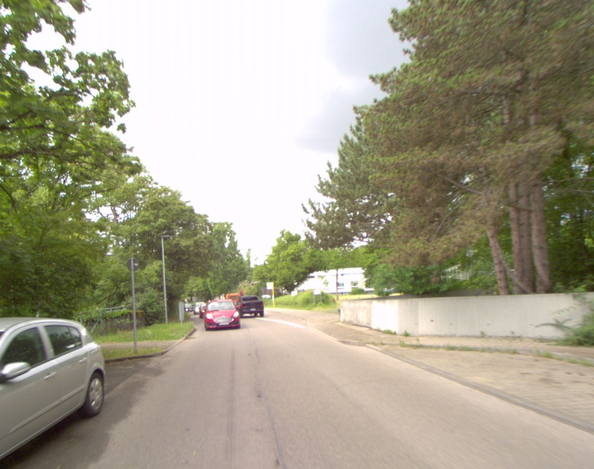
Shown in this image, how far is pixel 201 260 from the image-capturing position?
29547mm

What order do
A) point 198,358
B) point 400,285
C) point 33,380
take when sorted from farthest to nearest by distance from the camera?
point 400,285
point 198,358
point 33,380

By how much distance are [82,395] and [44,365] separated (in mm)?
819

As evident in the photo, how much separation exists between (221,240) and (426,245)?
59642 millimetres

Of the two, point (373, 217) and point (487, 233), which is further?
point (373, 217)

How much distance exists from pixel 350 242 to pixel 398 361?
16855 mm

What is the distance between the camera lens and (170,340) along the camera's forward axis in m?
14.7

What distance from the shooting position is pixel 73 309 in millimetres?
9763

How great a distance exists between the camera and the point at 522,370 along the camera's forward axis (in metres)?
7.74

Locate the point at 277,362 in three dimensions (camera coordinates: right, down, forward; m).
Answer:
(-0.53, 3.29, 9.45)

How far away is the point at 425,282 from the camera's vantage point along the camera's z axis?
22659 millimetres

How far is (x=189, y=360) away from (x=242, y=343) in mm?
3798

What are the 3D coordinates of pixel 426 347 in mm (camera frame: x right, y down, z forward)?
(3393, 3035, 10415)

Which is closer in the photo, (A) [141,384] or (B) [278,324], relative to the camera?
(A) [141,384]

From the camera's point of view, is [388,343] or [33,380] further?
[388,343]

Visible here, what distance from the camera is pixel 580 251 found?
2031 centimetres

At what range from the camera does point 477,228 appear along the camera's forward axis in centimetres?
954

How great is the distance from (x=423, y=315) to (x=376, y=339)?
5.73 ft

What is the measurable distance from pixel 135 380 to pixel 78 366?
134 inches

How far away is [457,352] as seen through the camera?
9.45 metres

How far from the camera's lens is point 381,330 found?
13293 mm

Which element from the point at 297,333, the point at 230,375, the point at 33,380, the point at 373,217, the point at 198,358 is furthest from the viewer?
the point at 373,217

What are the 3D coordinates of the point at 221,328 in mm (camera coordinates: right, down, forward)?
(-3896, 4760, 18577)
